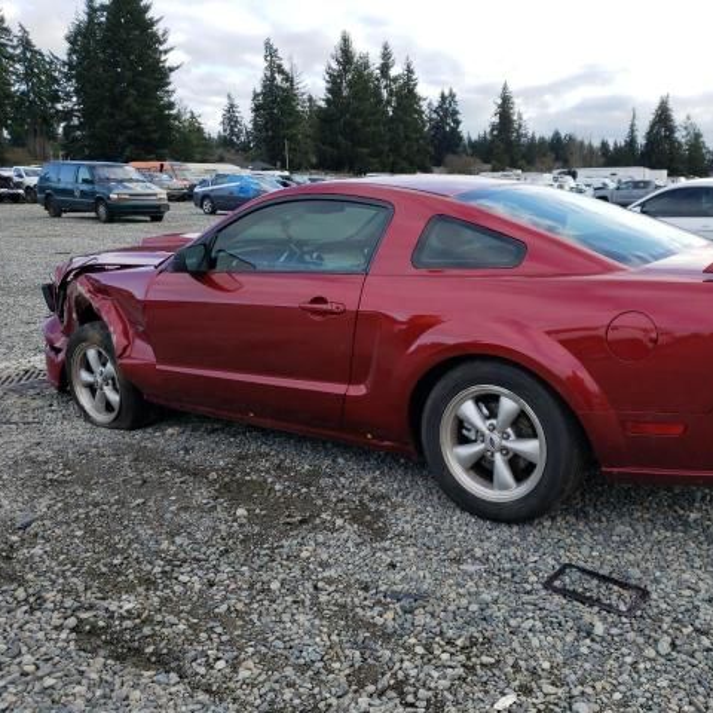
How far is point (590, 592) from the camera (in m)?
2.775
